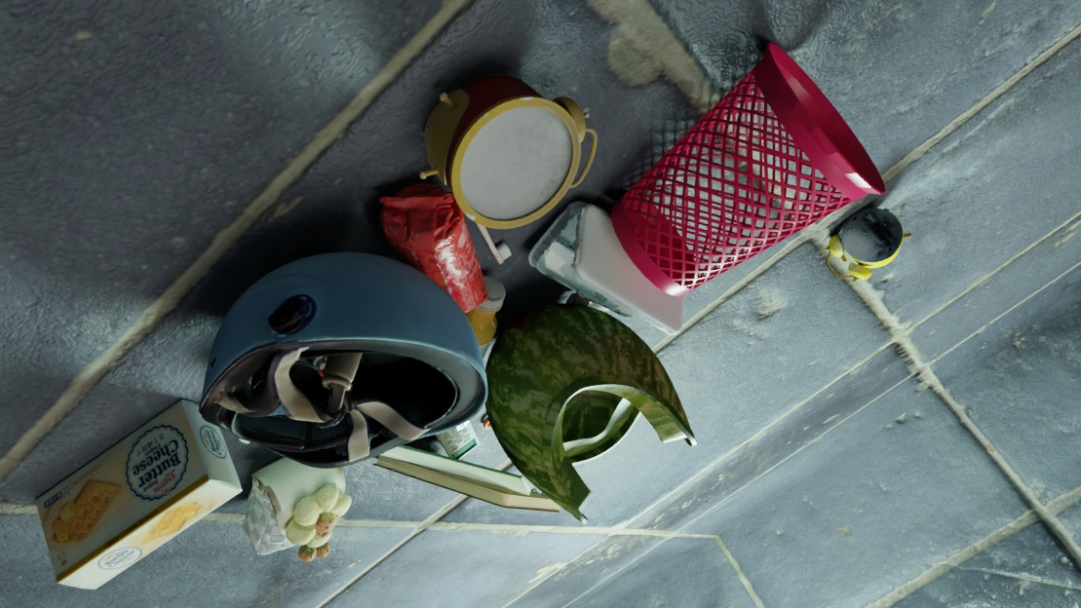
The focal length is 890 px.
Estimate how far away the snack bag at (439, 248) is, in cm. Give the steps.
Opposite edges: (403, 189), (474, 309)
Real size ≈ 13.4 cm
Size in the image = √((474 − 403)² + (309 − 189)²) = 139 px
Depth = focal length × real size / size in the image = 890 × 13.4 / 139 = 85.8 cm
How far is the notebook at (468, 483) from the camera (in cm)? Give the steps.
Opposite edges: (376, 458), (558, 504)
Real size ≈ 26.1 cm
Size in the image = √((558 − 376)² + (504 − 458)²) = 188 px
Depth = focal length × real size / size in the image = 890 × 26.1 / 188 = 123.6 cm
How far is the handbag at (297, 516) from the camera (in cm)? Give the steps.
Opposite edges: (247, 505), (351, 505)
Real size ≈ 13.3 cm
Size in the image = 351 − 247 = 104 px
Depth = focal length × real size / size in the image = 890 × 13.3 / 104 = 113.8 cm
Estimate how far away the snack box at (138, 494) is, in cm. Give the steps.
Opposite edges: (49, 555), (224, 437)
Real size ≈ 22.4 cm
Size in the image = √((224 − 49)² + (555 − 437)²) = 211 px
Depth = focal length × real size / size in the image = 890 × 22.4 / 211 = 94.5 cm
